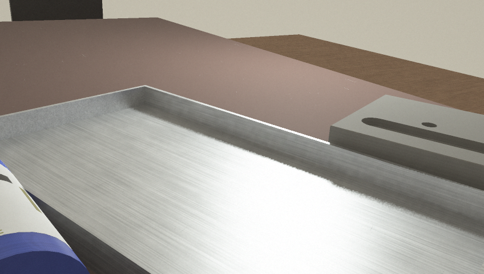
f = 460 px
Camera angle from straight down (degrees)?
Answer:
69
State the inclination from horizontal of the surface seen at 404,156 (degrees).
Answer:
90
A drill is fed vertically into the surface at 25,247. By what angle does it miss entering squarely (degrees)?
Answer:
11
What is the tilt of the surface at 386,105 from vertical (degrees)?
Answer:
90
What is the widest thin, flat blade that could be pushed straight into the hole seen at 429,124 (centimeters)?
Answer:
1.2
